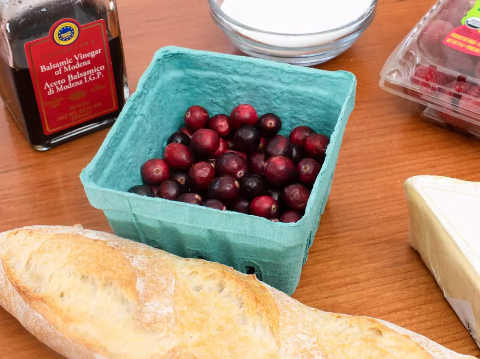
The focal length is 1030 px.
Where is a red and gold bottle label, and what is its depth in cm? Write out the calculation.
Position in the image: (72, 75)
Edges: (69, 127), (73, 20)
Span in pixels = √((73 − 69)² + (127 − 20)²) = 107 px
Physical span ≈ 5.8 cm
Distance from the camera = focal length × physical span ÷ span in pixels = 1030 × 5.8 ÷ 107 = 55.8 cm
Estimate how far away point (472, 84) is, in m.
0.587
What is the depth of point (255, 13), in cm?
64.1
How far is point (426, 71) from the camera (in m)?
0.596
